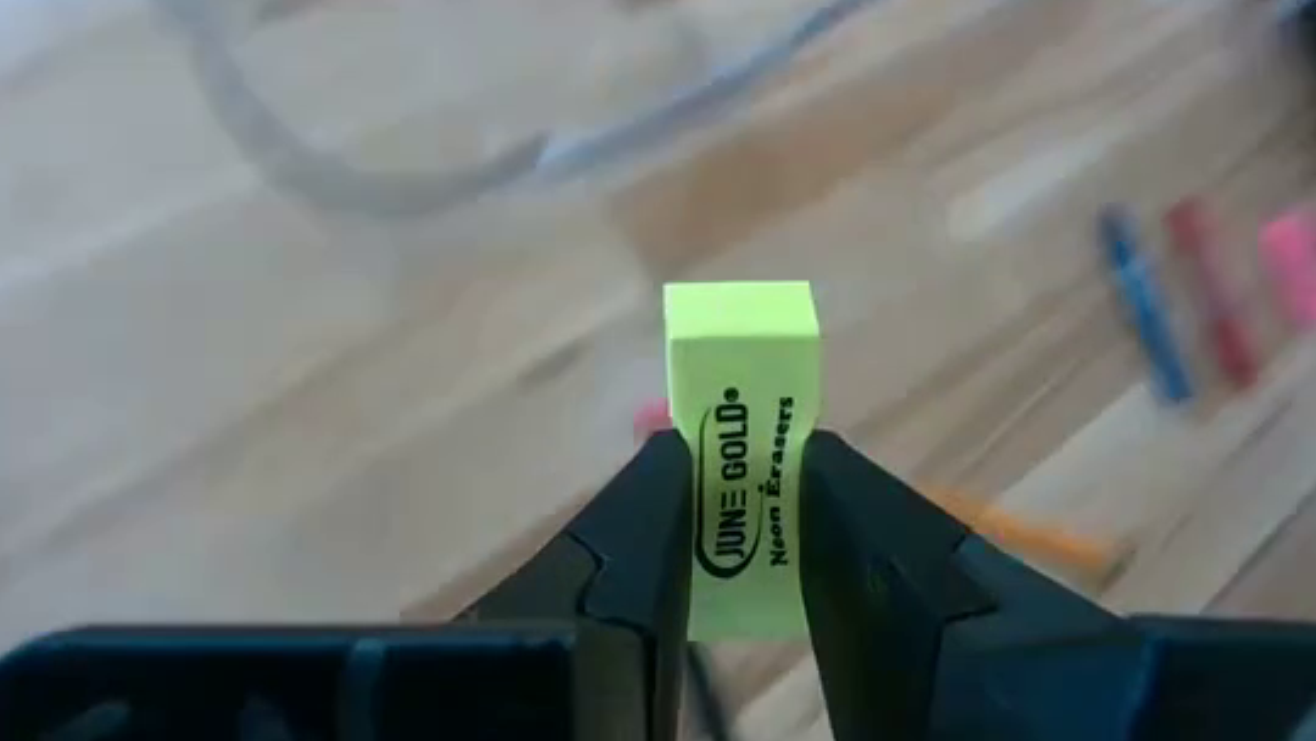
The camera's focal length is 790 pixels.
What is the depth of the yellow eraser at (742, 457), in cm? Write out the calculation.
True span ≈ 4.8 cm
Edges: (742, 281), (742, 639)
Span in pixels = 639 - 281 = 358 px
Depth = focal length * true span / span in pixels = 790 * 4.8 / 358 = 10.6 cm
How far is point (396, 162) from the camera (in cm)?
25.7
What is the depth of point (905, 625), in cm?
6.3
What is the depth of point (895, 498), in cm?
8.3
